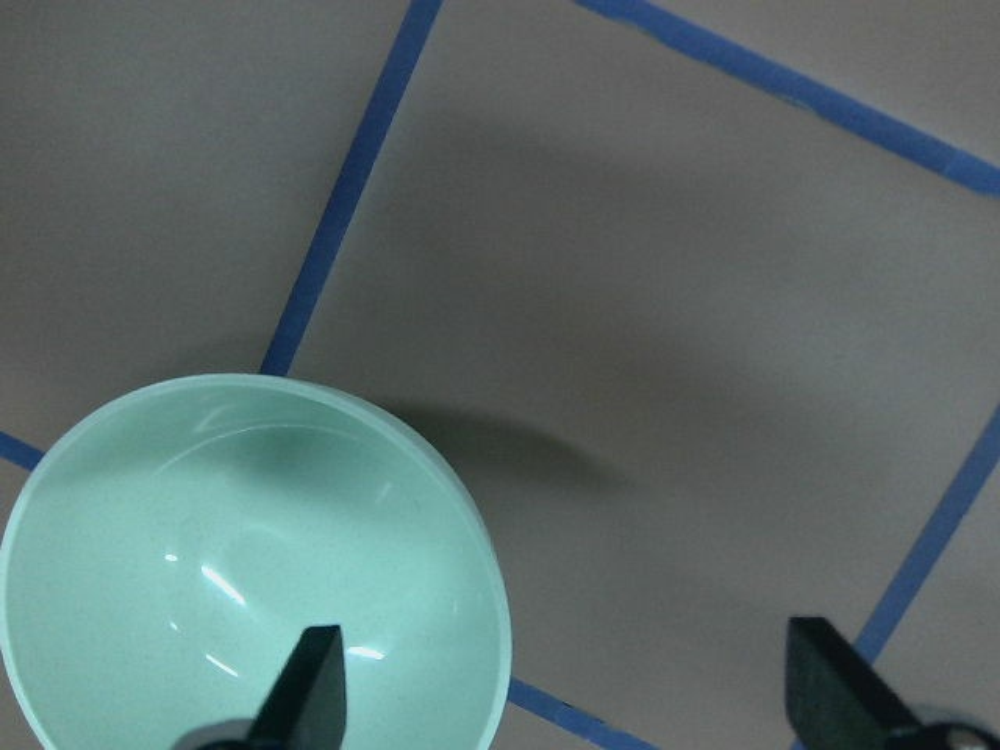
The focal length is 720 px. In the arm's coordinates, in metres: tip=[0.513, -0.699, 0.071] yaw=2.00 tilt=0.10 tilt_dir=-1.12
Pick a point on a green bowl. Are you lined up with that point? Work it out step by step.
Green bowl: at (216, 514)
Going straight down, the gripper lands at: (568, 521)
Offset right in the image ≈ -0.123 m
Offset up in the image ≈ 0.001 m
Image right, in the arm's axes = (cos(yaw), sin(yaw)) = (cos(2.00), sin(2.00)) = (-0.416, 0.909)
Image up, in the arm's axes = (-sin(yaw), cos(yaw)) = (-0.909, -0.416)
Move = offset right × image right + offset up × image up = -0.123 × (-0.416, 0.909) + 0.001 × (-0.909, -0.416) = (0.050, -0.112) m
New position = tip + move = (0.513, -0.699) + (0.050, -0.112) = (0.563, -0.811) m
Distance to move = √(0.050² + (-0.112)²) = 0.123 m
Lined up (within 0.02 m)? 0.123 ≥ 0.02, so no
